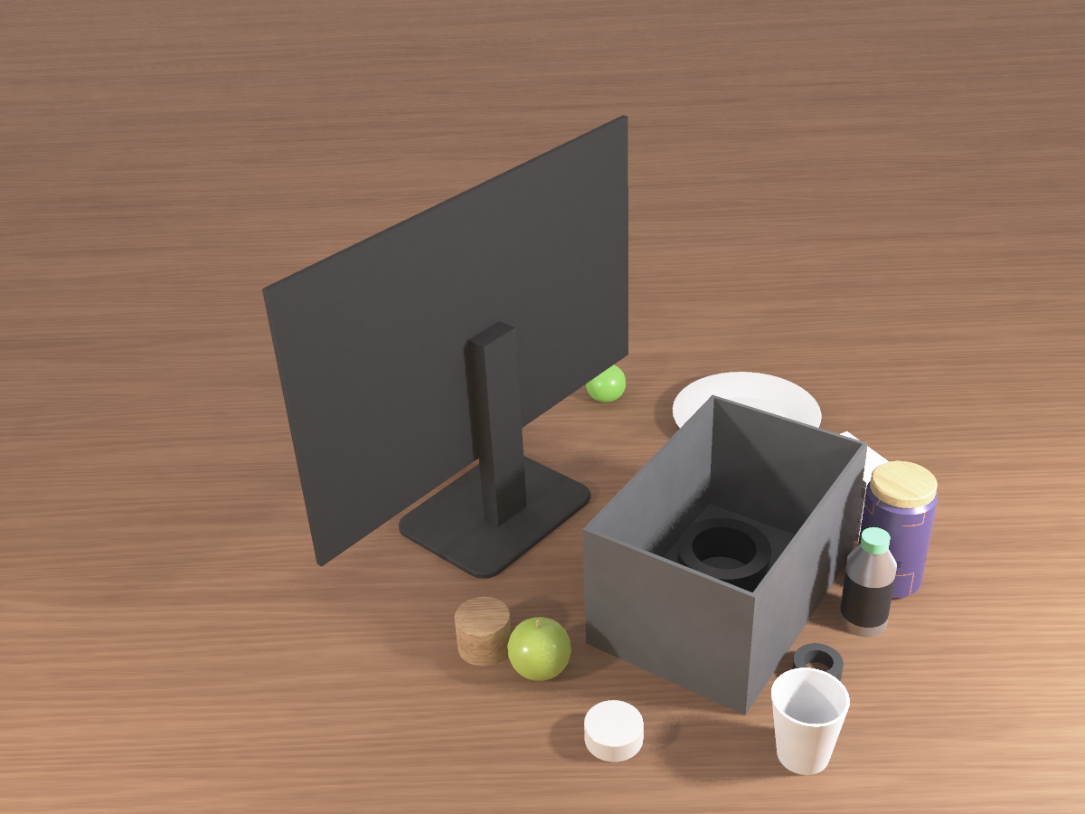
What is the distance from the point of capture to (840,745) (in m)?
1.20

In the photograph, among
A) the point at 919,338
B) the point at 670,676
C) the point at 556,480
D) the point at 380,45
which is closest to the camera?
the point at 670,676

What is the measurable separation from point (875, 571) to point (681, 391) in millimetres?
517

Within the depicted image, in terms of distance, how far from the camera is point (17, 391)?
1834mm

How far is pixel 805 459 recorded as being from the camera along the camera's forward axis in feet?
4.59

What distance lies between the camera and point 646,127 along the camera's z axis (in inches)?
105.00

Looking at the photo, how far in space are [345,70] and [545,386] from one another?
188.5 cm

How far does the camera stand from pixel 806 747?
1.14m

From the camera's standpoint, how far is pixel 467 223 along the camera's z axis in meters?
1.29

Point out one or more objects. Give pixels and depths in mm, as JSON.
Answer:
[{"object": "monitor", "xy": [457, 356], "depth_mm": 1354}]

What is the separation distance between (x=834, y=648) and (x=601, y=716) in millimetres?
290

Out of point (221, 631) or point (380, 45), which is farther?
point (380, 45)

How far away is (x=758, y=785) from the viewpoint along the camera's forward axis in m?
1.16

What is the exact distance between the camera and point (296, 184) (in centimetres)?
247.3

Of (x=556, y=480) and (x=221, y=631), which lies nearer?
(x=221, y=631)

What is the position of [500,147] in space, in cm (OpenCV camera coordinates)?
(-9.4, -57.9, 259.9)

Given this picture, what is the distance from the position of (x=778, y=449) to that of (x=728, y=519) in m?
0.11

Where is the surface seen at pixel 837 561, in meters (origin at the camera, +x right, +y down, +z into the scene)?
(0.351, 0.183, 1.382)
